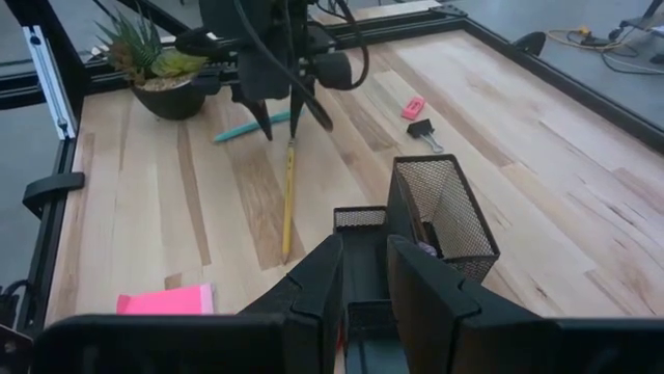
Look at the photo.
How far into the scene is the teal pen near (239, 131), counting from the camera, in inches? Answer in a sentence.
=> Seen from the camera, the teal pen near (239, 131) lies at a depth of 18.1 in.
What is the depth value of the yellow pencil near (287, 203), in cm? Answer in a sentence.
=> In camera coordinates, the yellow pencil near (287, 203) has a depth of 37.9 cm.
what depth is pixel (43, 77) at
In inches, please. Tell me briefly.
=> Pixel (43, 77) sits 17.6 in from the camera.
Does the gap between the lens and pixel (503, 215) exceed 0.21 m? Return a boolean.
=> True
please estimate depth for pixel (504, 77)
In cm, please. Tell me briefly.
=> In camera coordinates, pixel (504, 77) has a depth of 58.2 cm.
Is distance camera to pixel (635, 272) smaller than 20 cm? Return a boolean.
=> False
